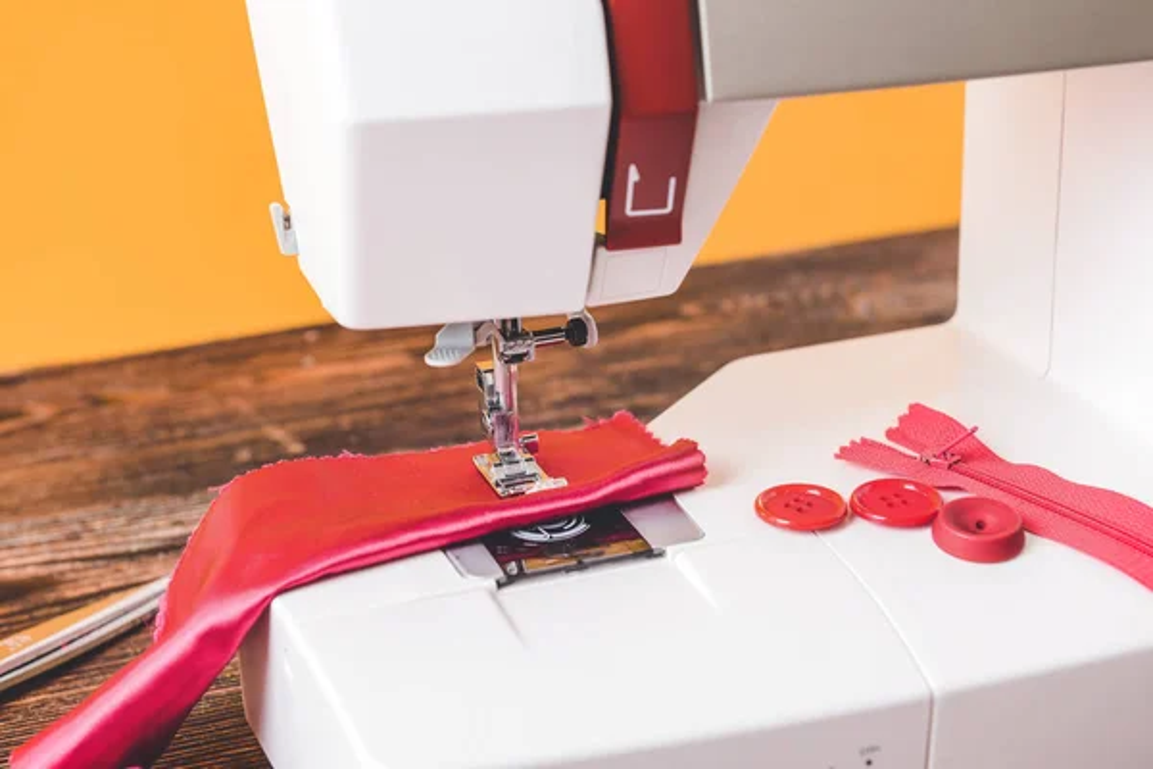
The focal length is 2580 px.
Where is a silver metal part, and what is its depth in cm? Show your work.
Pixel: (640, 516)
Opposite edges: (452, 564), (690, 518)
Span in the image = sqrt((690 - 452)^2 + (564 - 518)^2) = 242 px
Physical span: about 6.3 cm
Depth = focal length * physical span / span in the image = 2580 * 6.3 / 242 = 67.2 cm
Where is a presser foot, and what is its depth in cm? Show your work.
Pixel: (515, 471)
Opposite edges: (473, 460), (567, 483)
Span in the image = sqrt((567 - 473)^2 + (483 - 460)^2) = 97 px
Physical span: about 2.6 cm
Depth = focal length * physical span / span in the image = 2580 * 2.6 / 97 = 69.2 cm
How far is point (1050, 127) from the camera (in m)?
0.74
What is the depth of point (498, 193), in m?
0.61
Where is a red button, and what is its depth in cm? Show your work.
Pixel: (979, 531)
Opposite edges: (932, 525), (1023, 537)
Span in the image = sqrt((1023 - 932)^2 + (537 - 525)^2) = 92 px
Physical span: about 2.3 cm
Depth = focal length * physical span / span in the image = 2580 * 2.3 / 92 = 64.5 cm
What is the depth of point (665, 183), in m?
0.63
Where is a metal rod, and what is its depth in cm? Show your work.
Pixel: (506, 391)
Opposite edges: (504, 322), (506, 448)
Span in the image = sqrt((506 - 504)^2 + (448 - 322)^2) = 126 px
Physical span: about 3.3 cm
Depth = focal length * physical span / span in the image = 2580 * 3.3 / 126 = 67.6 cm
